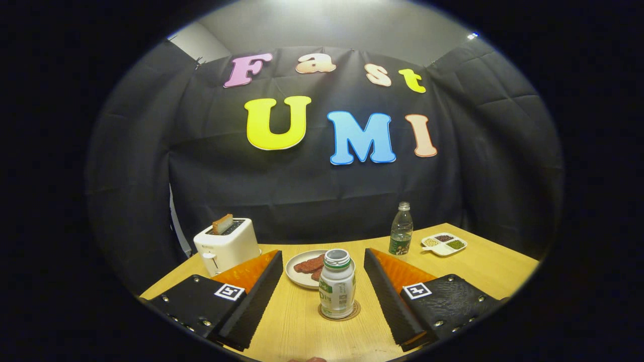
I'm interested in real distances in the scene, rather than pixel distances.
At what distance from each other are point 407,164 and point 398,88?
56.3 centimetres

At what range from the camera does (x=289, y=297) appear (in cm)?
27.2

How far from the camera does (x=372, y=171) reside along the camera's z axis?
72.1 cm

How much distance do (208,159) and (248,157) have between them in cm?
21.6

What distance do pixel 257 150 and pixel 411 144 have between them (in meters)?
0.755

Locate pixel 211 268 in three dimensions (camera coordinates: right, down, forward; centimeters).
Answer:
(-25.8, 21.9, 24.0)

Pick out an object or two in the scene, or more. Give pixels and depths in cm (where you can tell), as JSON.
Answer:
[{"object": "plate", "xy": [297, 261], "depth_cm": 42.4}, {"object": "clear water bottle", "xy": [401, 229]}, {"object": "round cork coaster", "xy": [356, 310]}, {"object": "table", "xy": [483, 266]}, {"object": "white toaster", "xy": [226, 245], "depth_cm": 26.7}, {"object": "small white juice bottle", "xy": [337, 285], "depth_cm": 14.7}]

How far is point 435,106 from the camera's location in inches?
31.13

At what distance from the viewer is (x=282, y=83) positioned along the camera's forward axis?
2.138 ft

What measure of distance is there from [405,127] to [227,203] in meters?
0.987

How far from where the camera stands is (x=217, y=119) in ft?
1.928

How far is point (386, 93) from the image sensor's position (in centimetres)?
74.3

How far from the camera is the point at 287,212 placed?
26.36 inches

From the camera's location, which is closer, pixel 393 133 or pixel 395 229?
pixel 395 229

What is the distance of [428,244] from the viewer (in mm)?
434

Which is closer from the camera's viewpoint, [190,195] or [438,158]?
[190,195]

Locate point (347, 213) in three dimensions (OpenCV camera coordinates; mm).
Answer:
(92, 156, 704)
